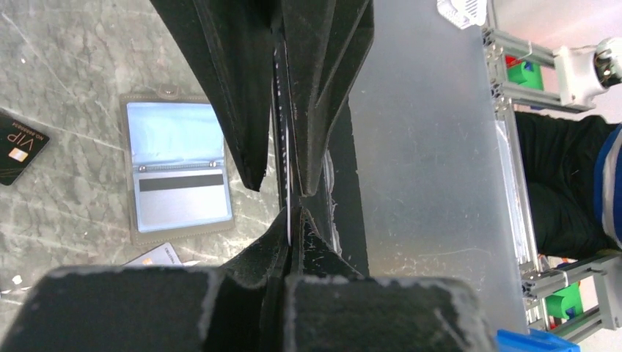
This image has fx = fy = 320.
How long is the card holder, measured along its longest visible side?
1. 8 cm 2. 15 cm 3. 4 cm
2. 15 cm
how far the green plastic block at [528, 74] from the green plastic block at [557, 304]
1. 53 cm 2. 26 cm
1. 53 cm
